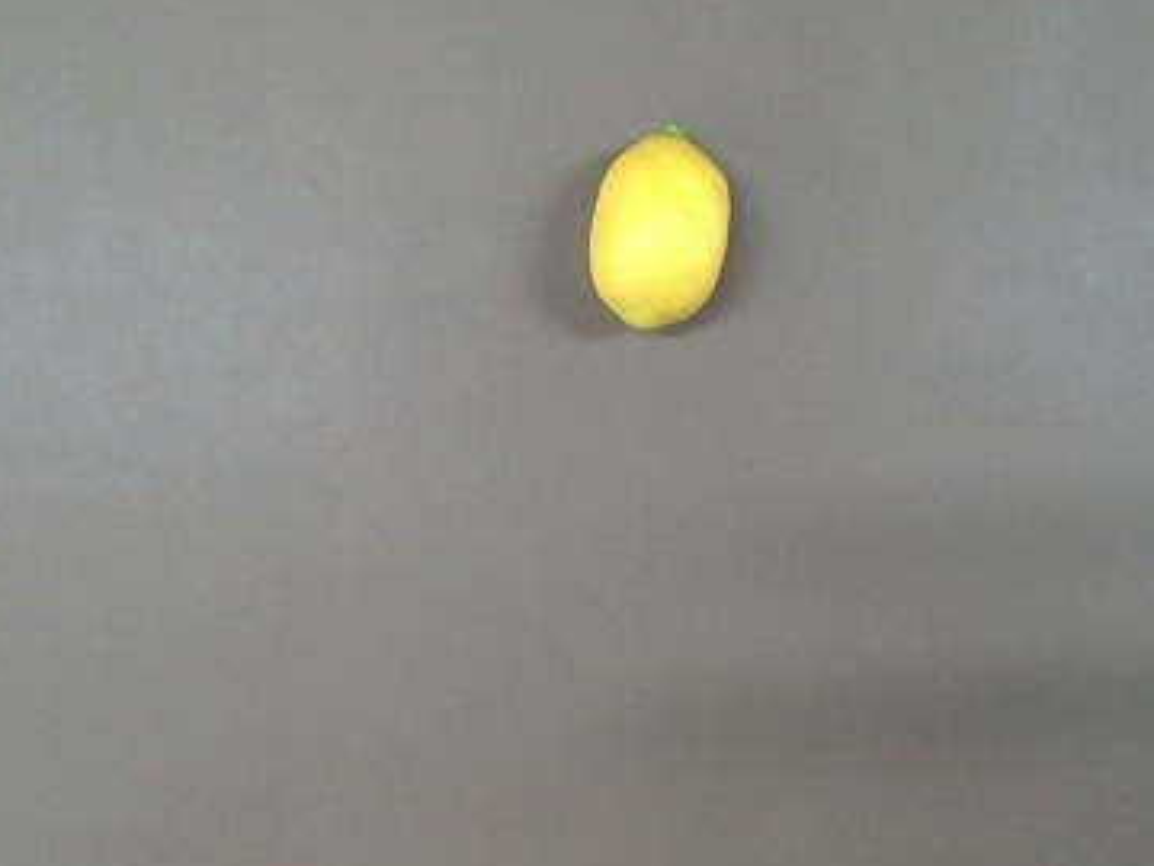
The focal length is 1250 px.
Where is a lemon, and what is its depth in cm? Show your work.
Pixel: (661, 210)
Edges: (660, 133), (660, 328)
Span in pixels = 328 - 133 = 195 px
Actual span ≈ 8.7 cm
Distance from the camera = focal length * actual span / span in pixels = 1250 * 8.7 / 195 = 55.8 cm
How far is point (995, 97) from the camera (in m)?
0.59
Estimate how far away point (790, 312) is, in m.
0.61
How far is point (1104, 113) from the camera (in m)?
0.59
